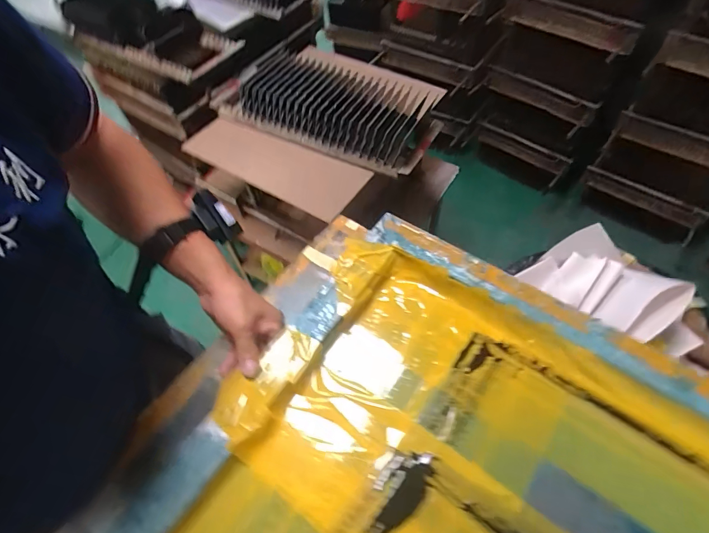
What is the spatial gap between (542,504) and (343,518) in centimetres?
19.4

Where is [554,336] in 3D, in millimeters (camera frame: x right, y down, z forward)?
(230, 81, 451)

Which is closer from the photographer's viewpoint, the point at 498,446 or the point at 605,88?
the point at 498,446

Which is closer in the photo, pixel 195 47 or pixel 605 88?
pixel 195 47

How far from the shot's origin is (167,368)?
51.3 cm

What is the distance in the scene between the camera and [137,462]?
1.517 ft

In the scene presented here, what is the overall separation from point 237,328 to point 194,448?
0.417ft

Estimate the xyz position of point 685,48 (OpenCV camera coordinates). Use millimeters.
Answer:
(930, -611, 1099)

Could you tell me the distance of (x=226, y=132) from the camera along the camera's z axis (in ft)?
3.088

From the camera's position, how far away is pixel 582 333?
0.446m

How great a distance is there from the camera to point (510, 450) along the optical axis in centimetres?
41.0

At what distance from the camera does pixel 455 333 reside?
479 millimetres

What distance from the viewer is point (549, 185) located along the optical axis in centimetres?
171.0

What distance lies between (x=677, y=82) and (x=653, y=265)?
742 millimetres

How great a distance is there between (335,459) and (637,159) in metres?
1.573

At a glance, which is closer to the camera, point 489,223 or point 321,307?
point 321,307

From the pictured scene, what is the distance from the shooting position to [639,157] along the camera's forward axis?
1.412m

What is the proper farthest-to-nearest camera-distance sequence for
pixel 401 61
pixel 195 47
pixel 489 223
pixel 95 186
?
pixel 489 223
pixel 401 61
pixel 195 47
pixel 95 186

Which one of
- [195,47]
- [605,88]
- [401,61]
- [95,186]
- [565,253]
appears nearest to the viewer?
[95,186]

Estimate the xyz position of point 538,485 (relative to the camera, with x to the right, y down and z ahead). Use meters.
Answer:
(0.183, 0.218, 0.391)

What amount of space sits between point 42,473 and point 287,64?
2.912 ft

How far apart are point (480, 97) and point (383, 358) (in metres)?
1.474

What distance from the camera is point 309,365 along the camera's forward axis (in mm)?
456
